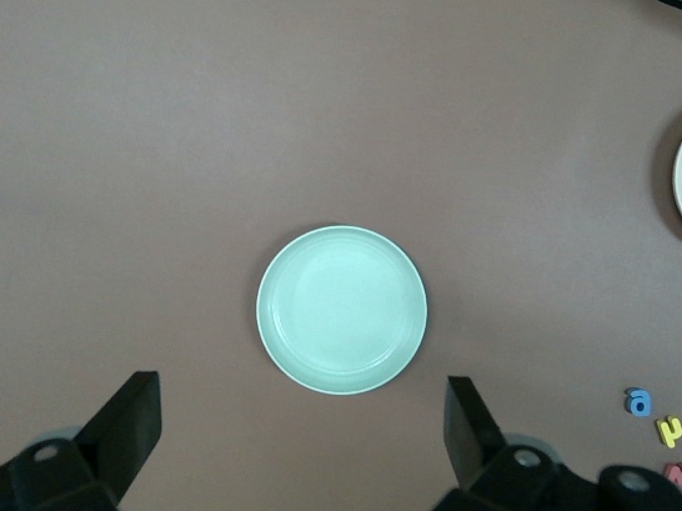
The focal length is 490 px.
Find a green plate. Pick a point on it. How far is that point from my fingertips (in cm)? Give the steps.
Where the fingertips would meet: pixel (304, 399), depth ~ 16.4 cm
Green plate: pixel (340, 305), depth ~ 59.0 cm
Forward = object depth - fingertip depth = 59.0 - 16.4 = 42.6 cm
Right of the fingertips ~ 1.7 cm
Down from the fingertips ~ 4.6 cm
Distance = sqrt(forward**2 + right**2 + down**2) = sqrt(42.6**2 + 1.7**2 + 4.6**2) = 42.9 cm
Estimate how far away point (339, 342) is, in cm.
59.0
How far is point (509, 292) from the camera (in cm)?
59.4
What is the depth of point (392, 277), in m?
0.587
